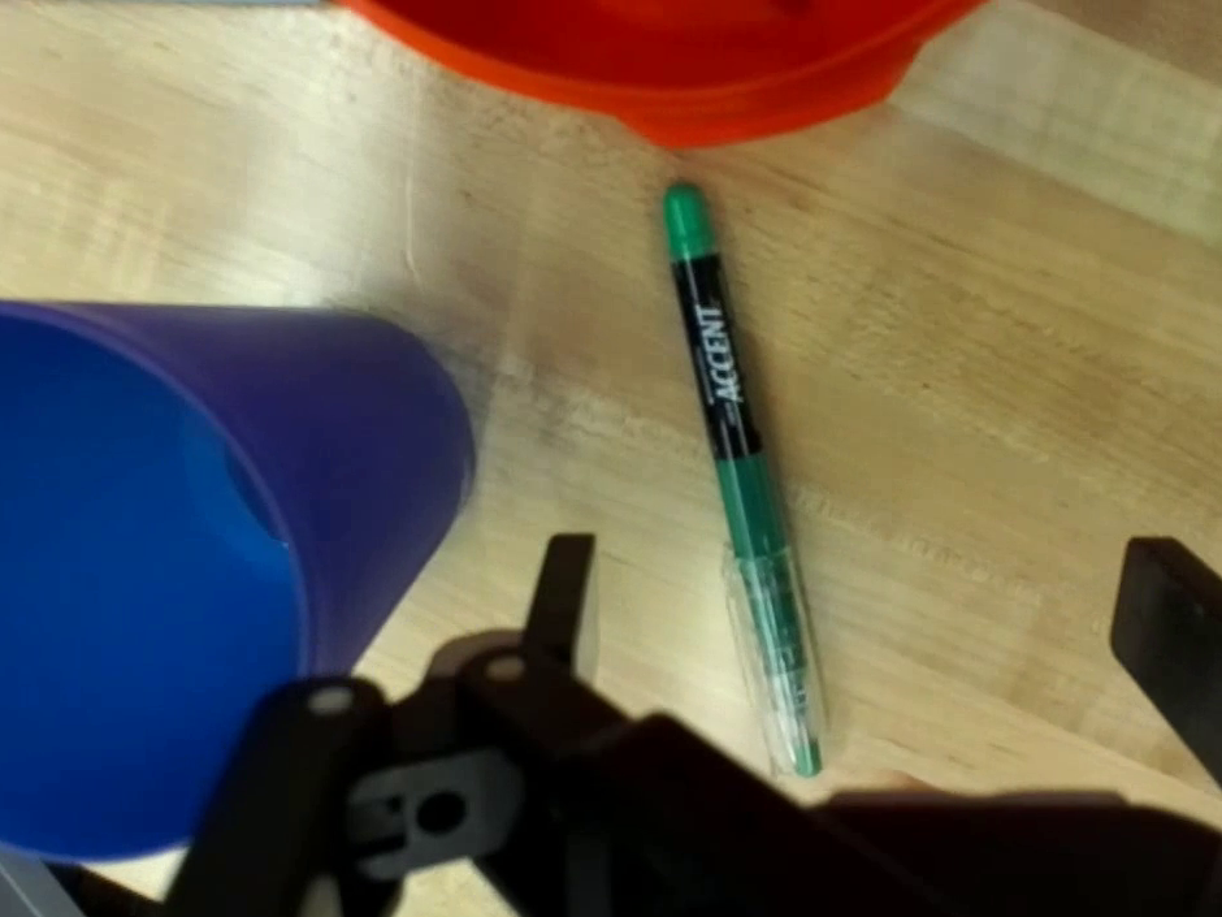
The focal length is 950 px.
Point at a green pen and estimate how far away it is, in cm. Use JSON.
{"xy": [727, 377], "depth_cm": 19.4}
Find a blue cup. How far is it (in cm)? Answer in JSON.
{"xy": [372, 402], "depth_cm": 16.8}
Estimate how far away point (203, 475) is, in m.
0.215
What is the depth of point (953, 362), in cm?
20.0
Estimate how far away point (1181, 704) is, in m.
0.141
